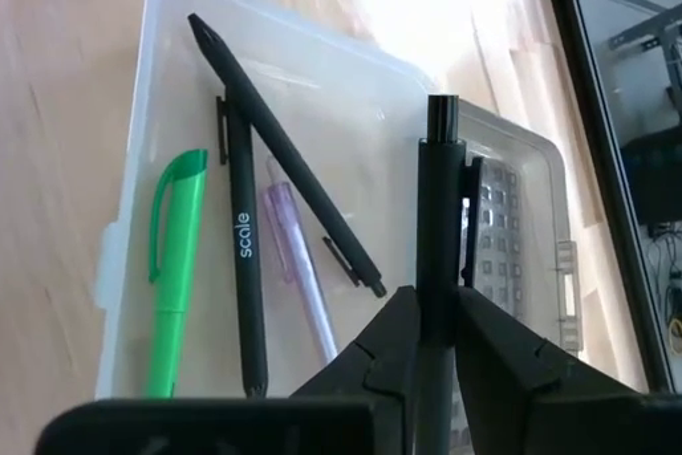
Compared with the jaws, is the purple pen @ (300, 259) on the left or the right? left
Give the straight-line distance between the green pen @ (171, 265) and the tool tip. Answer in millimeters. 108
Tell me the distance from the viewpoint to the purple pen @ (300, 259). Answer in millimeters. 200
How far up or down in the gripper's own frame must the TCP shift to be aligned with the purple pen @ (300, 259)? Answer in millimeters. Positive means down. 24
